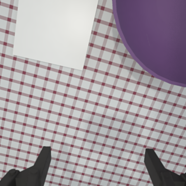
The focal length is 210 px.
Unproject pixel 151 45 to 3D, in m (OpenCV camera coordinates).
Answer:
(0.057, -0.047, 0.207)

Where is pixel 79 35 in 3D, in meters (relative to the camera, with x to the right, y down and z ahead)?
(-0.014, -0.060, 0.215)

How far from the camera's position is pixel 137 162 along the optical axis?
27.1 centimetres

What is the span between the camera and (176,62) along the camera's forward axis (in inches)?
8.26

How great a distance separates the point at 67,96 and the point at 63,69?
3.3 cm

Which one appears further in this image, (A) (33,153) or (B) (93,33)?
(A) (33,153)

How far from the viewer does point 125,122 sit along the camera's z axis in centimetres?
25.2

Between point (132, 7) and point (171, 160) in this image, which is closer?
point (132, 7)

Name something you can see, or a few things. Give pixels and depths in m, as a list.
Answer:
- tile (54, 30): 0.213 m

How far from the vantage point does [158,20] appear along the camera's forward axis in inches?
8.30

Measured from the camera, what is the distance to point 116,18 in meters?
0.17

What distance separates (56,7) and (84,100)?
0.10 meters

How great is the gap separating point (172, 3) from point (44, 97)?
0.549ft

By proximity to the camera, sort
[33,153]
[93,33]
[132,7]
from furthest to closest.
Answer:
[33,153] > [93,33] > [132,7]

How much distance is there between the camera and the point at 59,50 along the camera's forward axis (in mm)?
219

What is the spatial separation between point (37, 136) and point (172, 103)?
0.547 feet

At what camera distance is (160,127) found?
25.5 cm

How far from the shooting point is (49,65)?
22.7 cm
